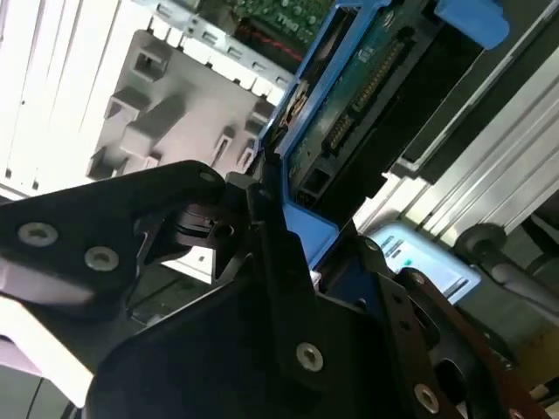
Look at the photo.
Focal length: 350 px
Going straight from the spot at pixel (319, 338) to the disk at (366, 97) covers 76 millimeters.
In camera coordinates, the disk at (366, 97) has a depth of 110 millimeters.
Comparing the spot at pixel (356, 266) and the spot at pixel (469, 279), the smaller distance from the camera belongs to the spot at pixel (356, 266).
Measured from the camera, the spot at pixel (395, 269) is 567 millimeters away.
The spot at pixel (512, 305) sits 1738 millimeters from the camera.
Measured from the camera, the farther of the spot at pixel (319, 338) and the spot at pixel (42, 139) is the spot at pixel (42, 139).
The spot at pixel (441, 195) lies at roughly 535 millimeters from the camera.
